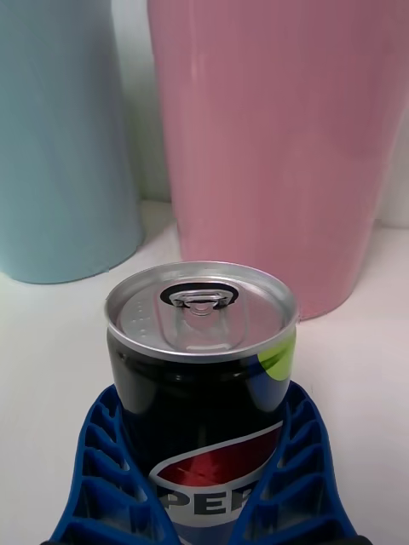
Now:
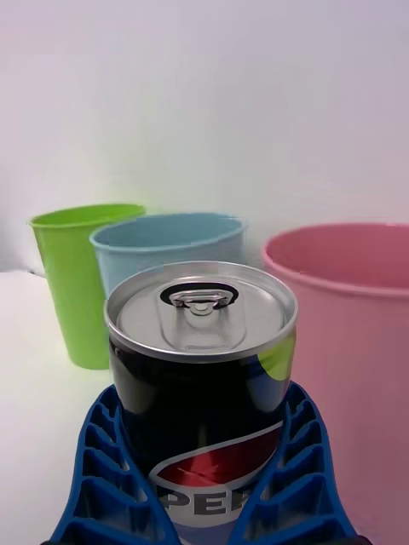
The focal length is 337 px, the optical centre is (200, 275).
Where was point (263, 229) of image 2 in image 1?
[138, 7]
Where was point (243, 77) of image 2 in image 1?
out of view
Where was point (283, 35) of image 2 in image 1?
out of view
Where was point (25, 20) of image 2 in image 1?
out of view
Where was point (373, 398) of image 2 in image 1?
[305, 105]
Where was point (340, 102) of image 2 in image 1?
out of view
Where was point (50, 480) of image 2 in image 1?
out of view
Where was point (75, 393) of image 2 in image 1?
out of view
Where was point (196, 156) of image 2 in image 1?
out of view
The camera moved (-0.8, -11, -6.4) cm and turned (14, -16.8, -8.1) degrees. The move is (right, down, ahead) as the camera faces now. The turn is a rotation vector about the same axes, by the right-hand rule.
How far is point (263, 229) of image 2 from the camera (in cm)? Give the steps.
Match in image 1: (138, 7)
Lens distortion: too large to triangulate
Depth ≈ 42.4 cm
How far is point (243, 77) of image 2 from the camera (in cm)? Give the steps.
Match in image 1: out of view, so can't triangulate
Depth ≈ 37.6 cm
